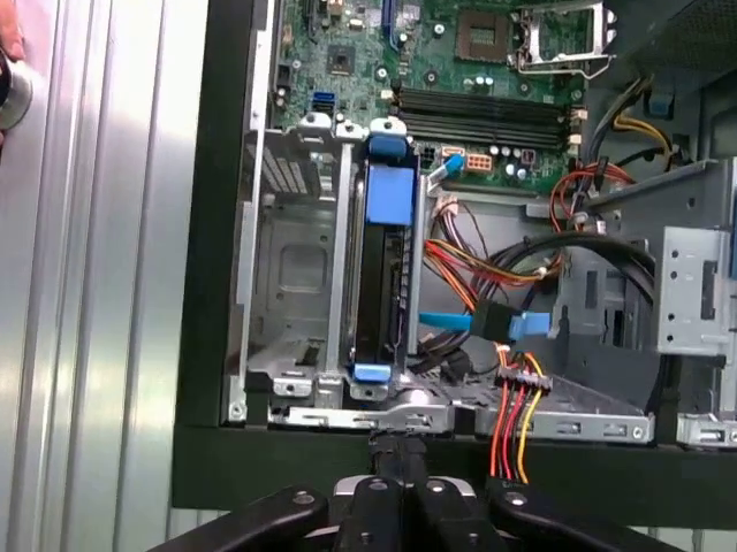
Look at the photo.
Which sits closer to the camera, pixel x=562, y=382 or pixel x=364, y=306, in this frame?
Pixel x=364, y=306.
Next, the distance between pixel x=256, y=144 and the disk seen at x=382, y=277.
~0.083 metres.
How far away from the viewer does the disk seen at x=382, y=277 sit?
~0.216 metres.
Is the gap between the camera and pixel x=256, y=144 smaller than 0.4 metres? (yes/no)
Yes.
